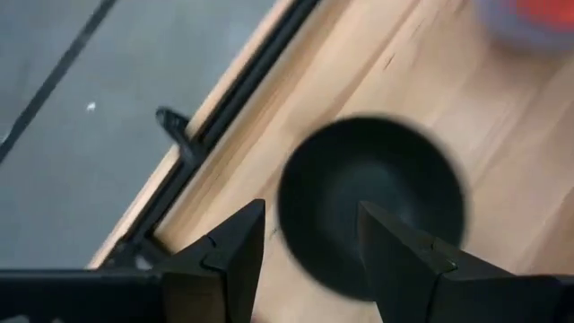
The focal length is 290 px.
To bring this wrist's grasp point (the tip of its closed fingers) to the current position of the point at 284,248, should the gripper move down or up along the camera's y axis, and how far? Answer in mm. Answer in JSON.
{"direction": "down", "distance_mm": 73}

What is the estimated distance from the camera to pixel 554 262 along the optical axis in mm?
270

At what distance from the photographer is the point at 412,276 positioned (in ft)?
0.231

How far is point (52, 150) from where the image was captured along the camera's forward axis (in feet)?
4.803

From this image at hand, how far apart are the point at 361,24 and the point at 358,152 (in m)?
0.147

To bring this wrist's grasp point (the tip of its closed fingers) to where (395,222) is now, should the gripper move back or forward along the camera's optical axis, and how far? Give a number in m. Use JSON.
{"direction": "back", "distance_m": 0.024}

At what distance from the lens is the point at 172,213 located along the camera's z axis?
0.344 m

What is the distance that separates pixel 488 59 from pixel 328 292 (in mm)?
295

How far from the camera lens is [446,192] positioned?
0.267m

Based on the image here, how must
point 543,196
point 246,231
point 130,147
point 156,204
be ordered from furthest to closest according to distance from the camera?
point 130,147
point 156,204
point 543,196
point 246,231

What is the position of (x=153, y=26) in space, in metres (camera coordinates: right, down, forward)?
(-0.672, -0.682, 1.429)

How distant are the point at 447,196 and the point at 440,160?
0.035 metres

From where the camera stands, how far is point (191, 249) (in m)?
0.067

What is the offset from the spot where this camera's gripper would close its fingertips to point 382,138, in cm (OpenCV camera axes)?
(8.4, -4.5, 18.2)

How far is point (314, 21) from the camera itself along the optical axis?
1.100 feet

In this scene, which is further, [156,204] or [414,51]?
[156,204]

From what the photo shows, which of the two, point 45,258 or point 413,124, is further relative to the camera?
point 45,258

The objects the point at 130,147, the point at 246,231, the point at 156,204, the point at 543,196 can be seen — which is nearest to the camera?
the point at 246,231

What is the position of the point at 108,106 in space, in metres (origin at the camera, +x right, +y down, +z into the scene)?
(-0.900, -0.286, 1.431)

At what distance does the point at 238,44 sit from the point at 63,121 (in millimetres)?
989

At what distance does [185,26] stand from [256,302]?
1.432 metres

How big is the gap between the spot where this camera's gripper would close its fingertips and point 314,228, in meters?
0.196

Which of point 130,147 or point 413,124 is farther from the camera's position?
point 130,147

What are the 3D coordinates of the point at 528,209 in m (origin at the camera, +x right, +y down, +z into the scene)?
(0.232, 0.044, 0.278)

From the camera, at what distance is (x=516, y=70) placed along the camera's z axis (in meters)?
0.293

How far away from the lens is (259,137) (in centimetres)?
33.4

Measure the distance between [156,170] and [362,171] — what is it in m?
0.240
